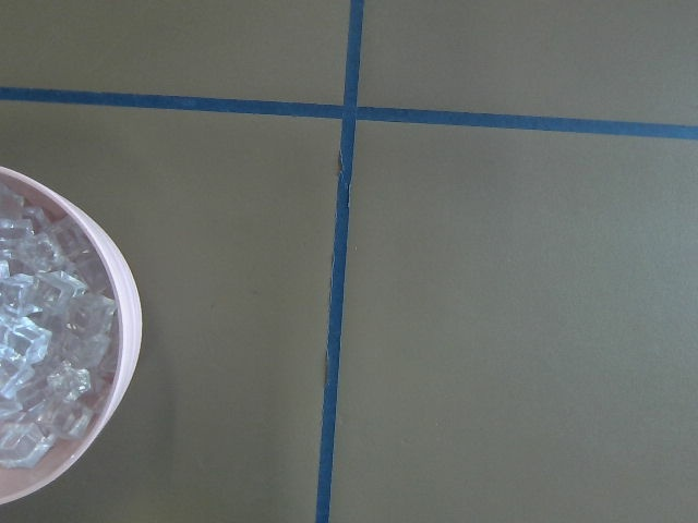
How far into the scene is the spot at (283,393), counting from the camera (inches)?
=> 15.1 inches
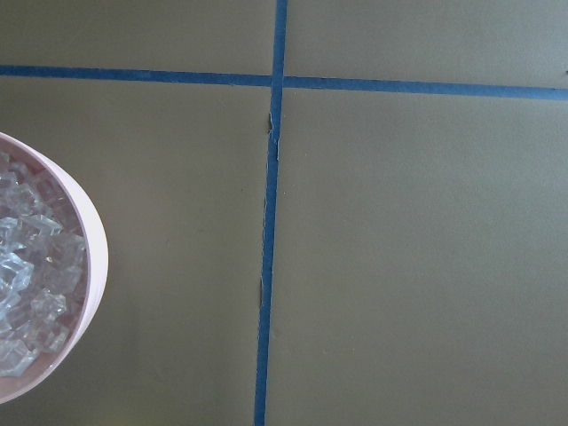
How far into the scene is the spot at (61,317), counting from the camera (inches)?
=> 12.9 inches
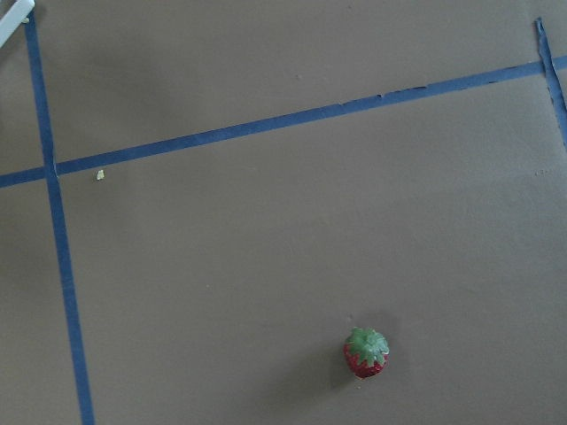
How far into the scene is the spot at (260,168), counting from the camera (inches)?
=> 12.6 inches
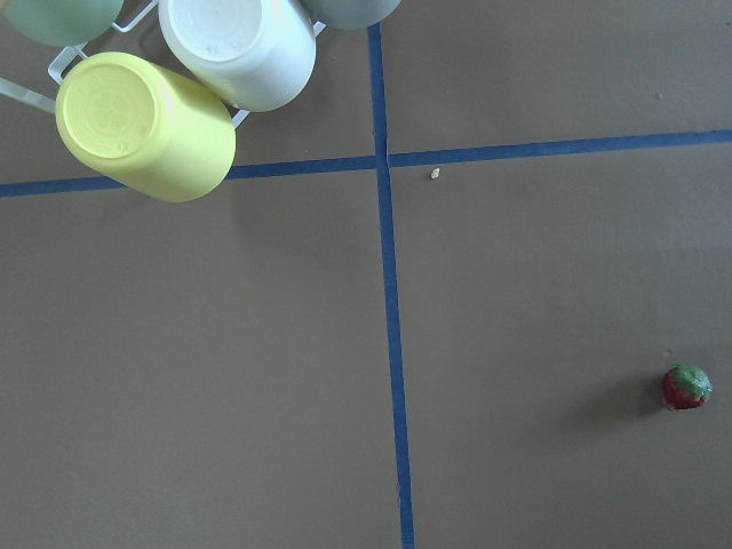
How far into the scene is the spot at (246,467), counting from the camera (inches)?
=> 16.5 inches
